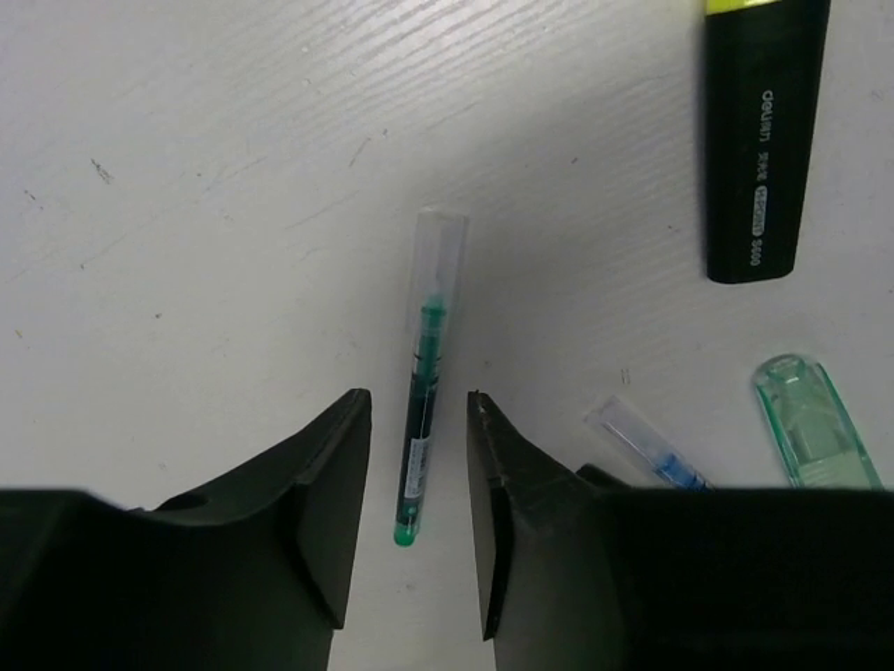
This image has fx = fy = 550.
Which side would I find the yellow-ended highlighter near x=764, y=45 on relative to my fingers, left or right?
right
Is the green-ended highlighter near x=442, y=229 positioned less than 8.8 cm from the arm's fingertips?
yes
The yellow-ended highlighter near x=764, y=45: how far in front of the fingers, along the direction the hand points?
0.058 m
